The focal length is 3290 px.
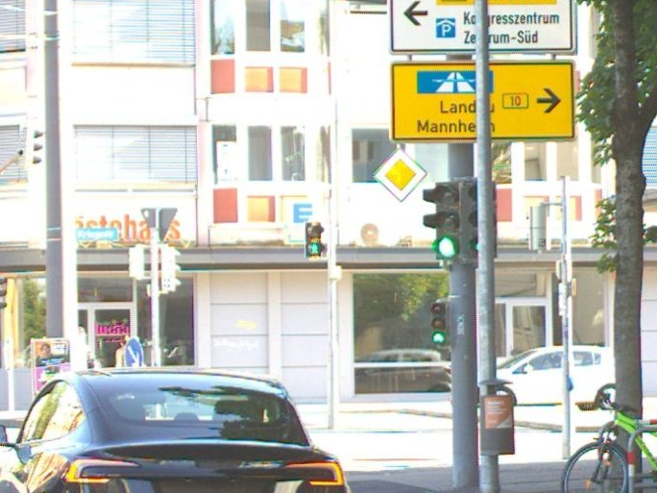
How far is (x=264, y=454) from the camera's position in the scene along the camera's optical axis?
1747 centimetres

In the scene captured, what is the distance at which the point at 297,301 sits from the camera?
78.1 m

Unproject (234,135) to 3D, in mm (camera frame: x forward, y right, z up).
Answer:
(77850, -2194, 2588)

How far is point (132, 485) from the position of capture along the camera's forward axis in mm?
17547

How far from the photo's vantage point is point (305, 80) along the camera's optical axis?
77.8 meters

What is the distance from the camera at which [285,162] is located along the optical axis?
257 feet

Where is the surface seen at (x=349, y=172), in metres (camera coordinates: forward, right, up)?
(78.86, 0.49, 1.75)

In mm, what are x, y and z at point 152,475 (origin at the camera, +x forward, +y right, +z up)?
(17458, -928, -1198)

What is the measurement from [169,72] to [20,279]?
269 inches

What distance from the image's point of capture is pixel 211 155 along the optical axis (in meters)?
77.4

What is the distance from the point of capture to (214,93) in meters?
77.7

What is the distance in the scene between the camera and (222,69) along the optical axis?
7776 cm

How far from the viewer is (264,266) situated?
77.9m
